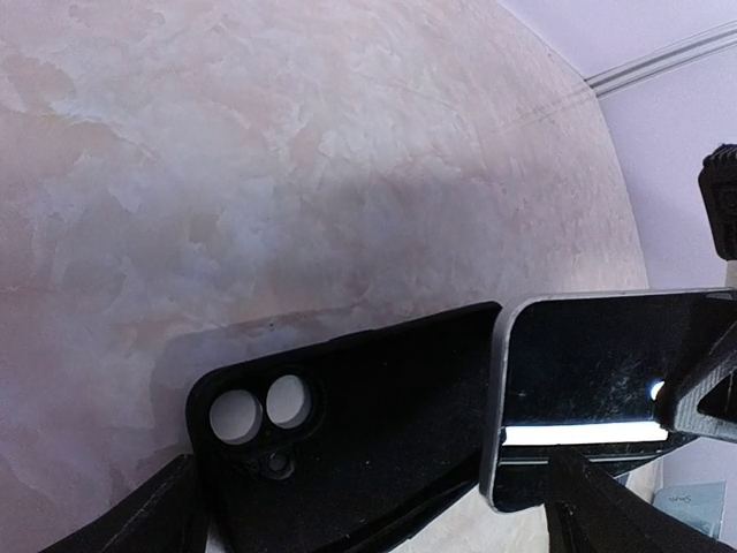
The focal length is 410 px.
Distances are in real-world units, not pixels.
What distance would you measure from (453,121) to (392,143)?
6.1cm

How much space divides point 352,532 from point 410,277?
0.102 metres

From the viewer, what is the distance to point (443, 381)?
0.162 metres

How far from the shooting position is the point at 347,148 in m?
0.158

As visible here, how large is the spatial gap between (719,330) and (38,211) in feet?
0.816

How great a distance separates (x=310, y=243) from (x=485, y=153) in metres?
0.145

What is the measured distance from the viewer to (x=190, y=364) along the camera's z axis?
0.104 m

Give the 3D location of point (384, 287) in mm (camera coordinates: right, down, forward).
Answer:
(6, 4, 157)

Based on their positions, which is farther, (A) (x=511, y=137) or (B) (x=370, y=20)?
(A) (x=511, y=137)

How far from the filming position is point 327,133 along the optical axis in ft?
0.503

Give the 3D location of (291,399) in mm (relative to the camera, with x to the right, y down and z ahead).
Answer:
(-24, 37, 119)

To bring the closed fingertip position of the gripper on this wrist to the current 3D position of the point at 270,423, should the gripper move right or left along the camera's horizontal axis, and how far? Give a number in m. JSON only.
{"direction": "left", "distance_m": 0.031}

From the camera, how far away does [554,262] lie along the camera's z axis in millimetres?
269

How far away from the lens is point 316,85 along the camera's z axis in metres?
0.154

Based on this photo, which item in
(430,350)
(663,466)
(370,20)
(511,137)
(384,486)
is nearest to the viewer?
(384,486)

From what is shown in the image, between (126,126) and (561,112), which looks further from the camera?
(561,112)

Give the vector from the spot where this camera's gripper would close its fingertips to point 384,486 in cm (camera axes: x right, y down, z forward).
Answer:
(0.4, 2.5, 4.0)

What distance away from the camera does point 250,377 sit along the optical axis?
111 millimetres

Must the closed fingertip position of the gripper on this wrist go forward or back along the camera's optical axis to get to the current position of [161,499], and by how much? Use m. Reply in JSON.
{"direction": "back", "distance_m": 0.021}

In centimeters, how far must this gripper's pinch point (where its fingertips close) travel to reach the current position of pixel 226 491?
4.4

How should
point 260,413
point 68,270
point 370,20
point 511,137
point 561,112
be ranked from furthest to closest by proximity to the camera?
1. point 561,112
2. point 511,137
3. point 370,20
4. point 260,413
5. point 68,270

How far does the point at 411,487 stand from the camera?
14.1 cm

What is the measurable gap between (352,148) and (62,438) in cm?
14.4

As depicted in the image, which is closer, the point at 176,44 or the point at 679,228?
the point at 176,44

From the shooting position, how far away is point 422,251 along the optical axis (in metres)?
0.175

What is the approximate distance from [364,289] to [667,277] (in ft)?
2.066

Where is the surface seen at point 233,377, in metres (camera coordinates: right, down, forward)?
(-0.038, 0.028, 0.108)
